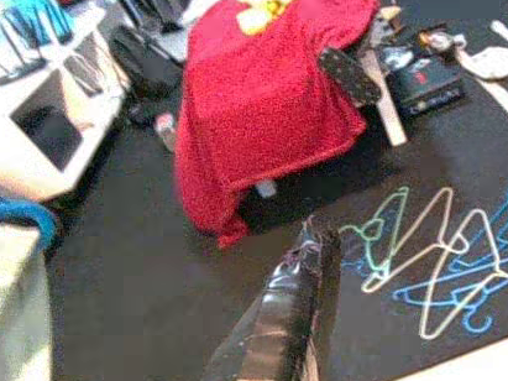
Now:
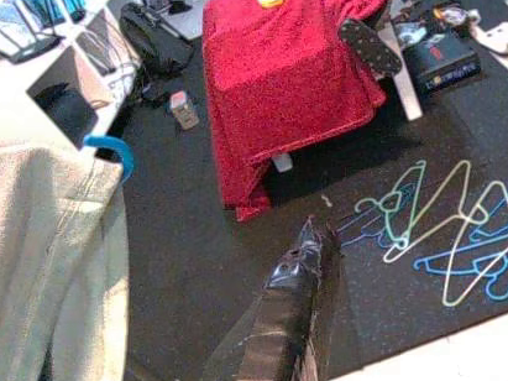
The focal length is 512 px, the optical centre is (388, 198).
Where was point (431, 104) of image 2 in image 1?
[415, 129]
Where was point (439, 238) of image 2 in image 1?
[419, 267]
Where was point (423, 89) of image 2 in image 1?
[407, 114]
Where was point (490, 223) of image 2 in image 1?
[470, 252]
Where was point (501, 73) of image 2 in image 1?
[485, 99]
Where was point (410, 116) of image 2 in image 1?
[394, 142]
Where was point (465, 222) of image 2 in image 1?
[445, 251]
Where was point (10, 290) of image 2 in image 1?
out of view
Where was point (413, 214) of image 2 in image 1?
[394, 242]
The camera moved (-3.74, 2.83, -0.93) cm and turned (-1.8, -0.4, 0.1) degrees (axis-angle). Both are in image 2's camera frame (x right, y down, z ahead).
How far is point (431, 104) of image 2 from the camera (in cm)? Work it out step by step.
Match in image 1: (415, 129)
Lens distortion: small
With the camera's turn undone = (415, 129) rotated by (1.8, 0.4, -0.1) degrees = (419, 112)
Disparity in x = 419 - 431 = -12 px
Pixels from centre = 419 - 388 = 31 px
Depth = (focal length × move right - pixels from centre × move ahead) / disparity = (512 × (-3.74) - 31 × (-0.93)) / (-12) = (-1914.88 - (-28.83)) / (-12) = -1886.05 / (-12) = 157.2 cm
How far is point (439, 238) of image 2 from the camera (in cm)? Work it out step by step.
Match in image 1: (419, 267)
Lens distortion: small
With the camera's turn undone = (419, 267) rotated by (1.8, 0.4, -0.1) degrees = (423, 251)
Disparity in x = 423 - 439 = -16 px
Pixels from centre = 423 - 388 = 35 px
Depth = (focal length × move right - pixels from centre × move ahead) / disparity = (512 × (-3.74) - 35 × (-0.93)) / (-16) = (-1914.88 - (-32.55)) / (-16) = -1882.33 / (-16) = 117.6 cm
